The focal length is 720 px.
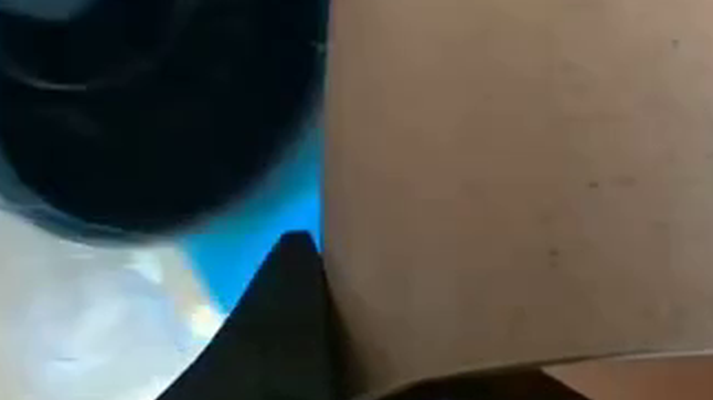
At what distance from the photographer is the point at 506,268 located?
74 millimetres

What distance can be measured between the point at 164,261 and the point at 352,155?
29.4 cm

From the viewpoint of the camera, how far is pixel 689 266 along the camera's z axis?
7.1cm

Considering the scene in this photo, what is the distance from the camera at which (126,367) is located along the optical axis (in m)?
0.398

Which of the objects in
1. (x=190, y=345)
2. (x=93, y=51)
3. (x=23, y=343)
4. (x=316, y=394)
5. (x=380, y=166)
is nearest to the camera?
(x=316, y=394)

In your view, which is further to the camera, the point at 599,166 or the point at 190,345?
the point at 190,345

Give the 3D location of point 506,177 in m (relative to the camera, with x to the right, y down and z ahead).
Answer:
(0.016, -0.002, 0.078)

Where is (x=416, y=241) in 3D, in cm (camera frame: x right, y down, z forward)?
(0.6, 0.4, 8.1)

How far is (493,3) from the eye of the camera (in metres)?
0.087

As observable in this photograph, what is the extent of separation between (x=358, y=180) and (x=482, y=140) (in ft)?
0.058

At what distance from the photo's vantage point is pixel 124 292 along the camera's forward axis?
1.203 ft

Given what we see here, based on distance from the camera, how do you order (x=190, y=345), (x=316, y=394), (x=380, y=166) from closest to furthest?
(x=316, y=394)
(x=380, y=166)
(x=190, y=345)

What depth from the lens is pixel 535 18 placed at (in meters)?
0.084

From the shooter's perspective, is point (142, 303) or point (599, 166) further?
point (142, 303)

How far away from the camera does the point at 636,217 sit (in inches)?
2.89

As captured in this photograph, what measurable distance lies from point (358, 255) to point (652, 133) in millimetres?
34

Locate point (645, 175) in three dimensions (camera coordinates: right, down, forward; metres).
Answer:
(0.028, -0.003, 0.075)

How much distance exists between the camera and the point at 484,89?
83 millimetres

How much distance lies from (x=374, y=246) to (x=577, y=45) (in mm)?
32

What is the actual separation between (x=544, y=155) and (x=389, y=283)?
0.022 metres

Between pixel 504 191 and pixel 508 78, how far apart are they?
1.4 centimetres

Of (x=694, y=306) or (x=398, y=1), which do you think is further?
(x=398, y=1)

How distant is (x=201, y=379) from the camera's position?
2.57 inches
